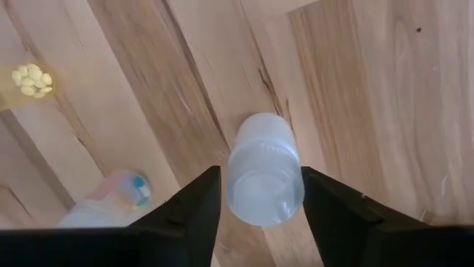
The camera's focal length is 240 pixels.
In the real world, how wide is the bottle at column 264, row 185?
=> Maybe 28mm.
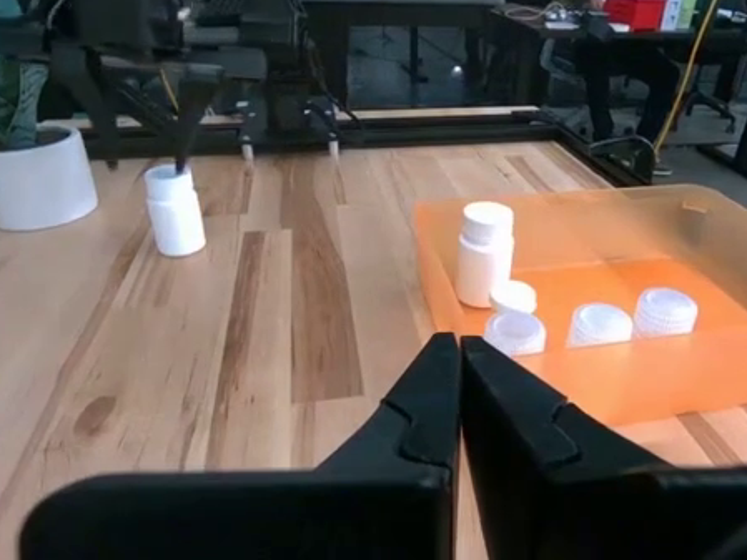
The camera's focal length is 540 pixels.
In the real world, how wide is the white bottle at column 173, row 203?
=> Maybe 38mm.
